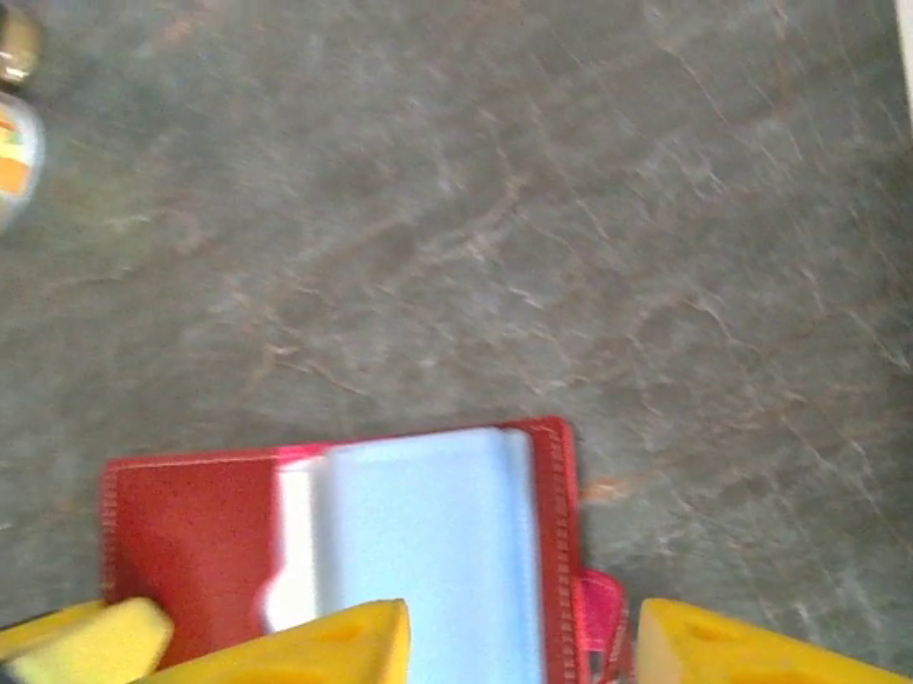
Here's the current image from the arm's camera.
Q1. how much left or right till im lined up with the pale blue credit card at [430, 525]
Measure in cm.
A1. 2.7 cm left.

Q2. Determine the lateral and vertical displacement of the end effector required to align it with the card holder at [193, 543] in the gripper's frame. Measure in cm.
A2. 10.8 cm left and 6.4 cm down.

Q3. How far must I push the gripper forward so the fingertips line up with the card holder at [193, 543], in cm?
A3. Around 9.7 cm.

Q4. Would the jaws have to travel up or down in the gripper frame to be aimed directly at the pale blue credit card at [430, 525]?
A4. Down.

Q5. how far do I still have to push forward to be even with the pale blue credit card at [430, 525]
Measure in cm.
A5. Around 8.0 cm.

